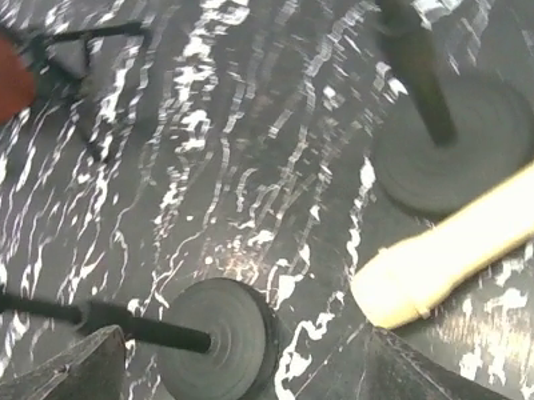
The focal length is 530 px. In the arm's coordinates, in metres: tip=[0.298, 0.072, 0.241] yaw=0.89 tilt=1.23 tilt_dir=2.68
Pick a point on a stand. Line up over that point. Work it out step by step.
Stand: at (462, 131)
Spot straight below the gripper: (428, 393)
Gap right in the image ≈ 0.043 m
Gap up in the image ≈ 0.168 m
Image right, in the arm's axes = (cos(yaw), sin(yaw)) = (cos(0.89), sin(0.89)) = (0.629, 0.777)
Image up, in the arm's axes = (-sin(yaw), cos(yaw)) = (-0.777, 0.629)
Move = gap right × image right + gap up × image up = 0.043 × (0.629, 0.777) + 0.168 × (-0.777, 0.629) = (-0.103, 0.139) m
Target = tip + move = (0.298, 0.072) + (-0.103, 0.139) = (0.195, 0.211) m
Distance to move = √((-0.103)² + 0.139²) = 0.173 m
Lined up before the move (within 0.02 m)? 0.173 ≥ 0.02, so no
